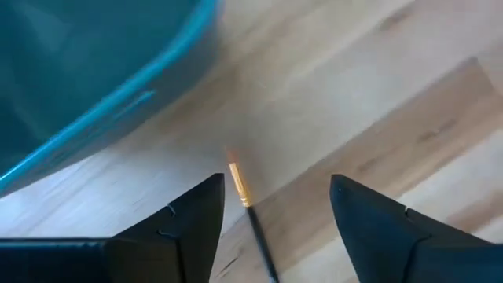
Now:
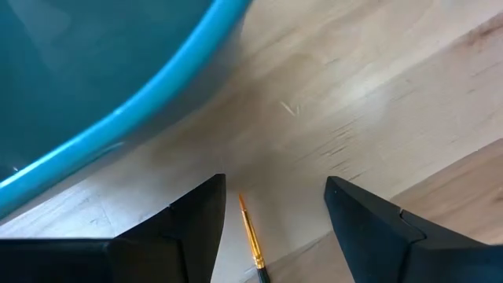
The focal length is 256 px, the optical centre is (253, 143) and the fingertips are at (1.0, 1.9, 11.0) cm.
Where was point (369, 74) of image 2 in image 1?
[316, 54]
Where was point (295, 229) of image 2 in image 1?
[275, 174]
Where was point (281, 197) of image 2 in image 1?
[261, 150]
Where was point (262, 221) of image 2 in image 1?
[248, 170]
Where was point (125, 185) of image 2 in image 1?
[139, 152]
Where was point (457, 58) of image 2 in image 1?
[374, 39]
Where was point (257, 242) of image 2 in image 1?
[244, 185]
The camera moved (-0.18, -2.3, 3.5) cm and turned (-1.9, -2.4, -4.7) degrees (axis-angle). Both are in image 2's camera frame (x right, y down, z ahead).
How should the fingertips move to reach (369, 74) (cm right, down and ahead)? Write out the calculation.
Match in image 1: (316, 54)
Lens distortion: small
Corrected for the turn = (316, 54) rotated by (1.9, 2.4, 4.7) degrees = (336, 49)
Shift in x = 336 - 369 = -33 px
Pixels from centre = 336 - 253 = 83 px
Depth = (focal length · move right - pixels from centre · move ahead) / shift = (256 · (-0.18) - 83 · 3.5) / (-33) = (-46.08 - 290.5) / (-33) = -336.58 / (-33) = 10.2 cm
Right of the camera = (x - centre x) · depth / focal length = (369 - 253) · 10.2 / 256 = 4.6 cm
Down from the camera = (y - centre y) · depth / focal length = (74 - 143) · 10.2 / 256 = -2.7 cm
From the fingertips = (right, down, depth) - fingertips = (4.6, -2.7, 10.2) - (1.0, 1.9, 11.0) = (3.6, -4.6, -0.8) cm
Would closing now pinch that exact spot? no
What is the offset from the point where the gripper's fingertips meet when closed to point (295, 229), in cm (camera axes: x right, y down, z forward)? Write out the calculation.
Match in image 1: (275, 174)
Lens distortion: small
Corrected for the turn = (275, 174) rotated by (1.9, 2.4, 4.7) degrees = (283, 168)
Shift in y = 168 - 229 = -61 px
Pixels from centre = 168 - 143 = 25 px
Depth = (focal length · move down - pixels from centre · move ahead) / shift = (256 · (-2.3) - 25 · 3.5) / (-61) = (-588.8 - 87.5) / (-61) = -676.3 / (-61) = 11.1 cm
Right of the camera = (x - centre x) · depth / focal length = (295 - 253) · 11.1 / 256 = 1.8 cm
Down from the camera = (y - centre y) · depth / focal length = (229 - 143) · 11.1 / 256 = 3.7 cm
From the fingertips = (right, down, depth) - fingertips = (1.8, 3.7, 11.1) - (1.0, 1.9, 11.0) = (0.8, 1.8, 0.1) cm
Would closing now pinch that exact spot? maybe
